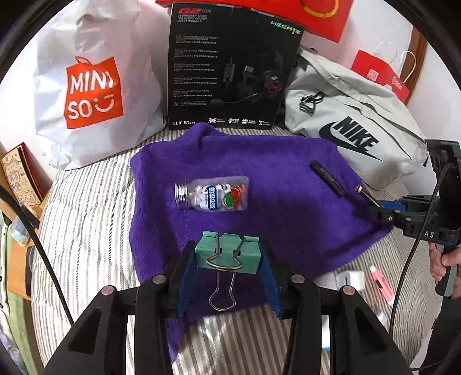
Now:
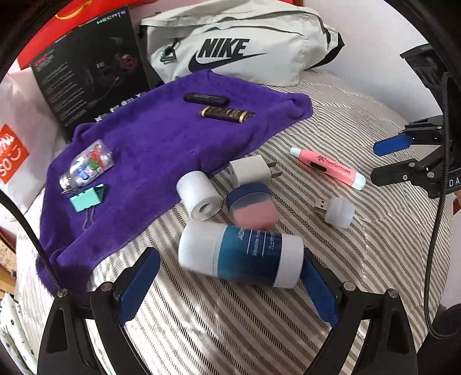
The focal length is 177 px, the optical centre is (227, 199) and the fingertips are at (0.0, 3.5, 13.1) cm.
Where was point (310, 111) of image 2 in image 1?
[387, 232]
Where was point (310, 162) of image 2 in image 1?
[376, 279]
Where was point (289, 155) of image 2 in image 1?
[368, 269]
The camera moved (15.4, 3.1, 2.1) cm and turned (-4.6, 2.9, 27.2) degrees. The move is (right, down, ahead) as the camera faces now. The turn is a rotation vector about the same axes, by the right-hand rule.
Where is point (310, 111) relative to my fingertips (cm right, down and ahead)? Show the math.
In image 1: (387, 232)
Lens distortion: too large to triangulate
Depth by eye ≈ 21.3 cm
Right of the camera ≈ 12.0 cm
Down from the camera ≈ -12.8 cm
From the fingertips = (right, down, depth) - fingertips = (12.0, -12.8, 21.3) - (0.0, 3.5, 13.1) = (12.0, -16.3, 8.2) cm
Would closing now pinch that exact spot? no
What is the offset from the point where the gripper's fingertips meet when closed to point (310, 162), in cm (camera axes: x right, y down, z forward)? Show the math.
In image 1: (376, 279)
Lens distortion: too large to triangulate
Depth by eye ≈ 16.5 cm
Right of the camera ≈ 8.5 cm
Down from the camera ≈ -3.9 cm
From the fingertips = (right, down, depth) - fingertips = (8.5, -3.9, 16.5) - (0.0, 3.5, 13.1) = (8.5, -7.4, 3.4) cm
Would closing now pinch that exact spot? no
